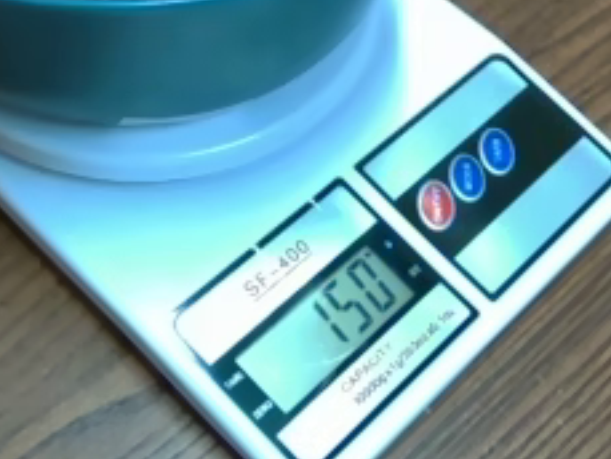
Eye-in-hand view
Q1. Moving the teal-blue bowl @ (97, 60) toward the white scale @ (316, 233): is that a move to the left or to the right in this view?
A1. right

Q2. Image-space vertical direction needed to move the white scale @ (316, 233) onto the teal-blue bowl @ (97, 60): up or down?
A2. up

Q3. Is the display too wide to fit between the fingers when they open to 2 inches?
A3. No

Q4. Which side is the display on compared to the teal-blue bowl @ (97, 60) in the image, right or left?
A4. right

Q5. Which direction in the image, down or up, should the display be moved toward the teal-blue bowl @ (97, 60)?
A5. up

